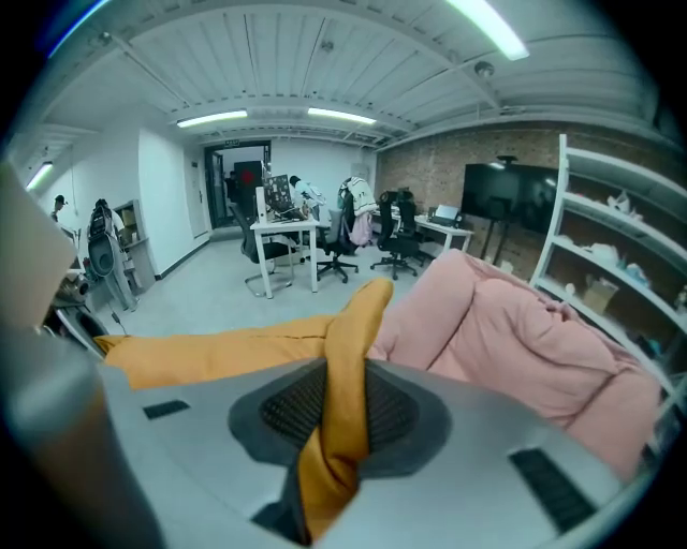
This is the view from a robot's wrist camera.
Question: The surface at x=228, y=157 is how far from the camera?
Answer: From the look of it, the surface at x=228, y=157 is 335 centimetres from the camera.

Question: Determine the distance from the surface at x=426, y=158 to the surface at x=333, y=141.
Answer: The surface at x=426, y=158 and the surface at x=333, y=141 are 256 centimetres apart.

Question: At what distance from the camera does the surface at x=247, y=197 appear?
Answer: In camera coordinates, the surface at x=247, y=197 has a depth of 401 centimetres.

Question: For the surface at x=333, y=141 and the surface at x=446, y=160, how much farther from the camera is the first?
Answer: In this image, the surface at x=333, y=141 is behind the surface at x=446, y=160 by roughly 134 centimetres.

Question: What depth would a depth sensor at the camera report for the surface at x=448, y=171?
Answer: From the look of it, the surface at x=448, y=171 is 232 centimetres from the camera.

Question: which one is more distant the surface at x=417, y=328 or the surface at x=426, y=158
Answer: Ranking the surface at x=417, y=328 and the surface at x=426, y=158 by depth, the farther comes out as the surface at x=426, y=158.

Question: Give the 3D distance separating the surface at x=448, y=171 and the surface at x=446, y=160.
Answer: The surface at x=448, y=171 and the surface at x=446, y=160 sit about 22 centimetres from each other.

